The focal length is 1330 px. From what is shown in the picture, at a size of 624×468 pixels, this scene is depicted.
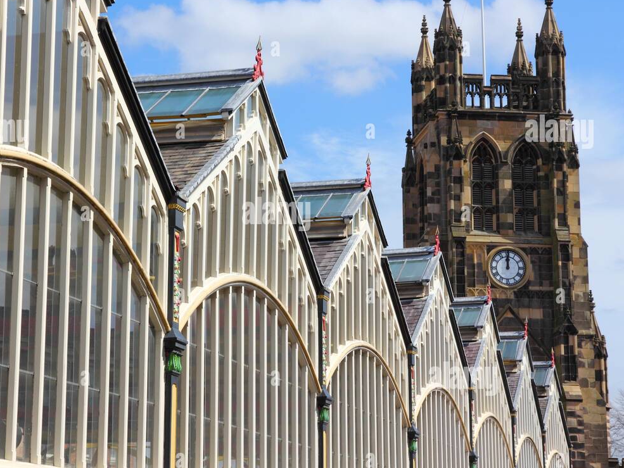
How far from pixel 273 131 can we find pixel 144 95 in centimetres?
361

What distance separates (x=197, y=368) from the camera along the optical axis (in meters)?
29.0

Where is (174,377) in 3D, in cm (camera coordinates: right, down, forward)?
(-285, 298, 2749)

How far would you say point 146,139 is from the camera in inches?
1073

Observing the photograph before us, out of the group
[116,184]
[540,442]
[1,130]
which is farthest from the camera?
[540,442]

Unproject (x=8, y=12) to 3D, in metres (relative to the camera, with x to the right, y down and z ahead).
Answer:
(-5.07, -3.70, 22.12)

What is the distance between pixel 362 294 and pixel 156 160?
54.3ft

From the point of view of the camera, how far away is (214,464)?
97.1 feet

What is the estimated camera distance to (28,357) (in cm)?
2199

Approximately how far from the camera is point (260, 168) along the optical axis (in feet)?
111

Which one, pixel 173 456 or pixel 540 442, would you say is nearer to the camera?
pixel 173 456

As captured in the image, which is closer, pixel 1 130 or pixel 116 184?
pixel 1 130

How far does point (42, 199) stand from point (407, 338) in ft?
88.5

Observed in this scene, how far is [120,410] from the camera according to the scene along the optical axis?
2549cm

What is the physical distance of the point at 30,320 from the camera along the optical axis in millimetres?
22137

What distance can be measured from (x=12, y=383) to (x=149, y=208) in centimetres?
647

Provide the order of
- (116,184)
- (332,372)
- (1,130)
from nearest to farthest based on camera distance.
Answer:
(1,130) < (116,184) < (332,372)

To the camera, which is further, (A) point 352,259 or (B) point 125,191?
(A) point 352,259

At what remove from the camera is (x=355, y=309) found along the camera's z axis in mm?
42067

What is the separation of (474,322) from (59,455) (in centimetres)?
4304

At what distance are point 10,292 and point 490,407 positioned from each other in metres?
43.1

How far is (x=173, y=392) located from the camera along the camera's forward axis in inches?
1077

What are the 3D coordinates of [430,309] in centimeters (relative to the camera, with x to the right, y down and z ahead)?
(464, 296, 5228)
